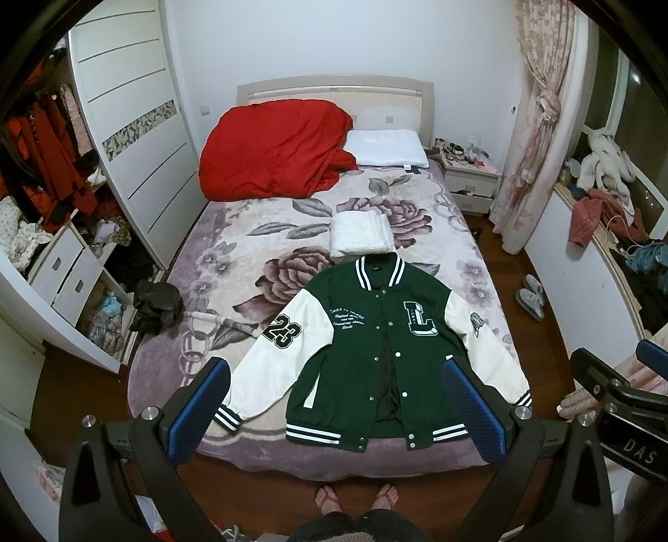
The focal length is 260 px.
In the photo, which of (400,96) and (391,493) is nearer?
(391,493)

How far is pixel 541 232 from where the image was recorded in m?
1.179

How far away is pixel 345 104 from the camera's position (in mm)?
1368

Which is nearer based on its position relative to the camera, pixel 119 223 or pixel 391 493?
pixel 391 493

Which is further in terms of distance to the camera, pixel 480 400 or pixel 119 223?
pixel 119 223

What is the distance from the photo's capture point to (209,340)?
2.558 ft

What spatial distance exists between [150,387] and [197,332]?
0.282 metres

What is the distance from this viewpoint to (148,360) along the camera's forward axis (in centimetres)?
74.8

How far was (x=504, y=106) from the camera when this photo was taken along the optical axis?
3.863 feet

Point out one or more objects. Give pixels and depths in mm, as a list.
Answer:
- bed [234,250]: 1023 mm

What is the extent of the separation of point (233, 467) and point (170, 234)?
157.9 centimetres

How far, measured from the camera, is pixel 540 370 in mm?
992

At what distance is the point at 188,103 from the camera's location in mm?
1371

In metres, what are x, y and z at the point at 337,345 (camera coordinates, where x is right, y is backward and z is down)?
(0.011, -0.724, 0.168)

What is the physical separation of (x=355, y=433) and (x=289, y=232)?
31.59 inches

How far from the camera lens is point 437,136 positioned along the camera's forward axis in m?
1.490

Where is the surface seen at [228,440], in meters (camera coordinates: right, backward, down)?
(-0.300, -0.602, 0.444)

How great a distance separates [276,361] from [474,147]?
5.989 feet
